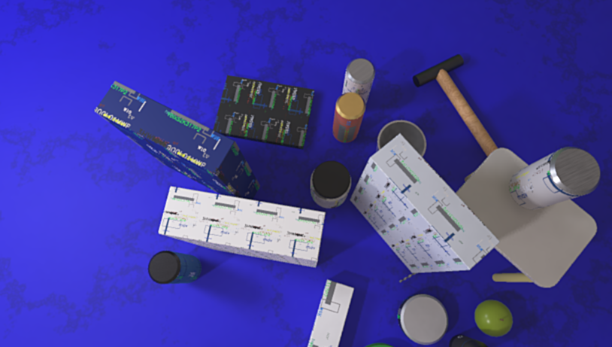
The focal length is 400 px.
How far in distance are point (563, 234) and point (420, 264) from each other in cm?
22.2

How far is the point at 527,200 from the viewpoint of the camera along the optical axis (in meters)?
0.603

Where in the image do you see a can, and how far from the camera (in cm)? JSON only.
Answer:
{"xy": [174, 268], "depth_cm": 64.7}

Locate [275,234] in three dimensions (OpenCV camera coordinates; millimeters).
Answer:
(-38, 76, 500)

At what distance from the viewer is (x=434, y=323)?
2.338ft

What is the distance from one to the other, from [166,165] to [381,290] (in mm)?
495

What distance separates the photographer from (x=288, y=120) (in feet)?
2.732

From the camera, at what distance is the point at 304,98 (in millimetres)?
844

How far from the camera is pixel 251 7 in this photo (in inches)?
36.33

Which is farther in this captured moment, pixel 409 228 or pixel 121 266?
pixel 121 266

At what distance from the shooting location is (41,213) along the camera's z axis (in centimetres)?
80.9

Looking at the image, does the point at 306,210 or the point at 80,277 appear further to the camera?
the point at 80,277

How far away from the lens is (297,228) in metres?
0.502

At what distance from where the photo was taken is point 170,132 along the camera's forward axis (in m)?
0.553

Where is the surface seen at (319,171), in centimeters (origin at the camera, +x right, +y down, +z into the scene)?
(2.5, -0.4, 71.9)

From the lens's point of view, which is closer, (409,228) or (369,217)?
(409,228)

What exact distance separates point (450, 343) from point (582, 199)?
0.392 meters

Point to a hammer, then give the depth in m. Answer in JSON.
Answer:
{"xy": [456, 98], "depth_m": 0.832}

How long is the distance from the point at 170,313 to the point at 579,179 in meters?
0.702

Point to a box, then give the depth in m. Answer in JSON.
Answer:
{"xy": [243, 226], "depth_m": 0.503}
